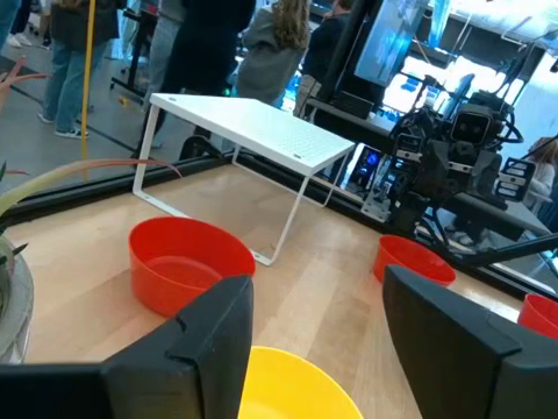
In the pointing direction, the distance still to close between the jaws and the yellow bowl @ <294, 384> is 111 mm.
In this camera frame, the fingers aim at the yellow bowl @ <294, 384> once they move down.
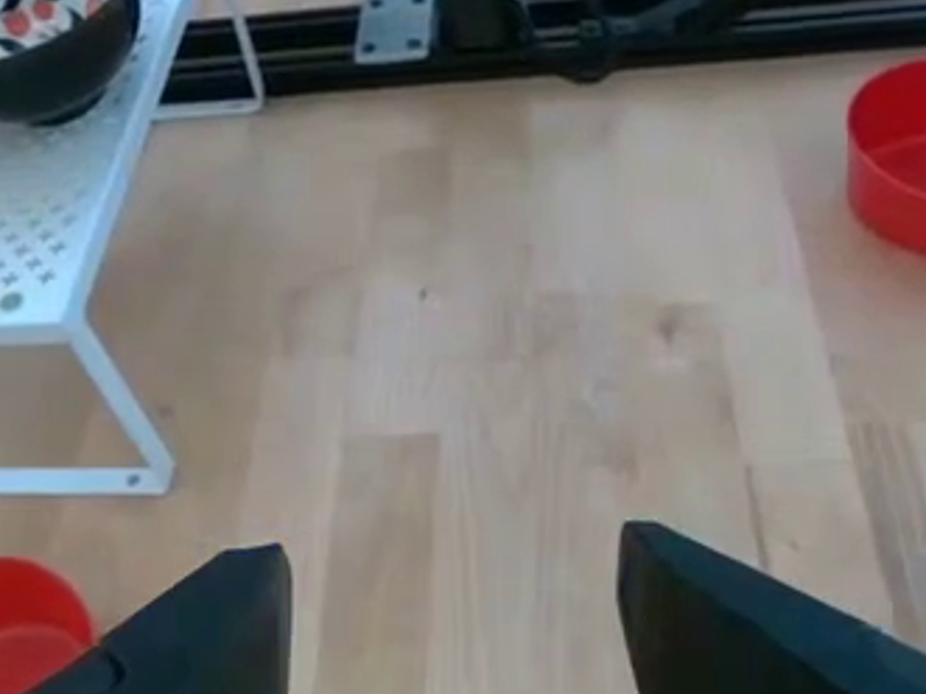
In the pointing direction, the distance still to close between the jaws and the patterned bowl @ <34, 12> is 350 mm.
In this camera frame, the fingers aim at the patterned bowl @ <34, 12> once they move up.
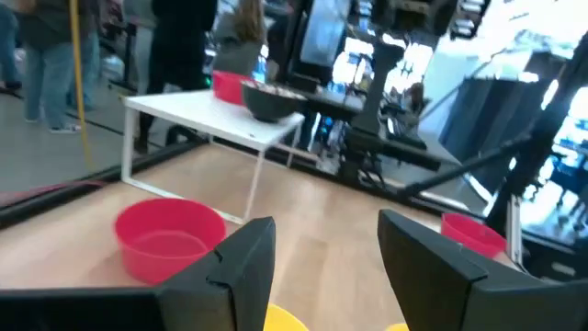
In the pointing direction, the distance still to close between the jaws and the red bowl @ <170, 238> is 227 mm.
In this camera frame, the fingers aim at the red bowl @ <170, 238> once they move down.
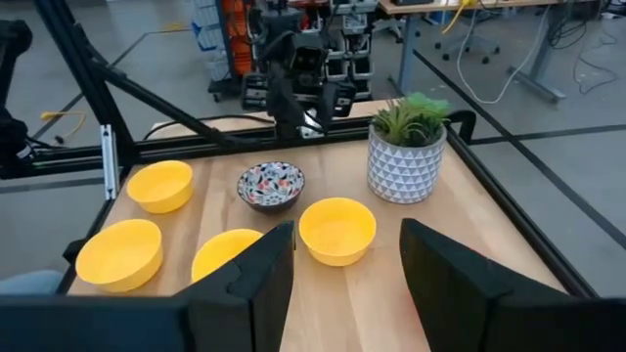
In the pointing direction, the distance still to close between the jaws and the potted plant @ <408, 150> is 390 mm.
